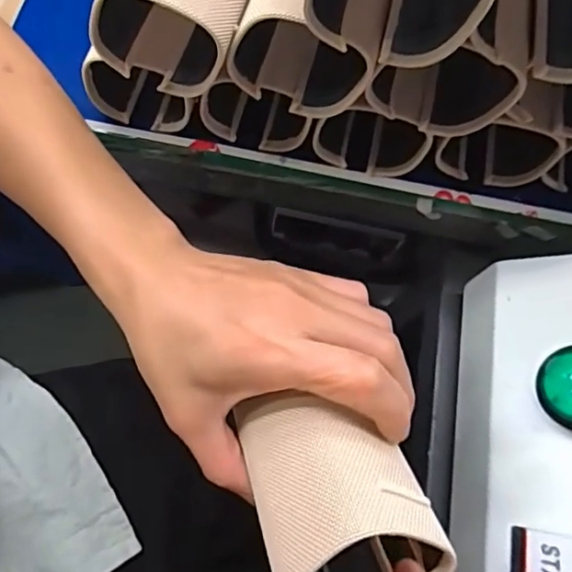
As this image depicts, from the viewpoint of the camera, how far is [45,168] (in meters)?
0.287

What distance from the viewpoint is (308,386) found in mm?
252

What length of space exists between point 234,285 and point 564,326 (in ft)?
0.624

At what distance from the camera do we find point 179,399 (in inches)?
11.17

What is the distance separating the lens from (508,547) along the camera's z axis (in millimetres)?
322

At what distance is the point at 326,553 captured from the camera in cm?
22.9

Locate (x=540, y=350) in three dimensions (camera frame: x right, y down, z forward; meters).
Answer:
(0.139, 0.033, 0.343)

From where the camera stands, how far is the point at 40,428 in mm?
456

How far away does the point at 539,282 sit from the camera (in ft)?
1.176

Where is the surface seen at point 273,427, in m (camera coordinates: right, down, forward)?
(-0.009, 0.064, 0.278)

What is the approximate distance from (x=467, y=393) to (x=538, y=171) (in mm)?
147

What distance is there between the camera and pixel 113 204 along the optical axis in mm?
303

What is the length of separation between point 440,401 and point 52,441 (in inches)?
11.75

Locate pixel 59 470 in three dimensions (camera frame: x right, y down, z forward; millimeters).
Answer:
(-181, 141, 447)

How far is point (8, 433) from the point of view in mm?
448

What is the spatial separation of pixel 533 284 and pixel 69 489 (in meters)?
0.363

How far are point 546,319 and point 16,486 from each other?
386 mm

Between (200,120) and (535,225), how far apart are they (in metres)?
0.235
